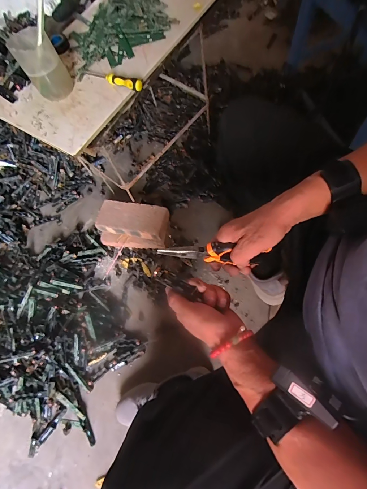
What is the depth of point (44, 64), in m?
0.526
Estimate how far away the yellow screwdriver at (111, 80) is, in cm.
58.6
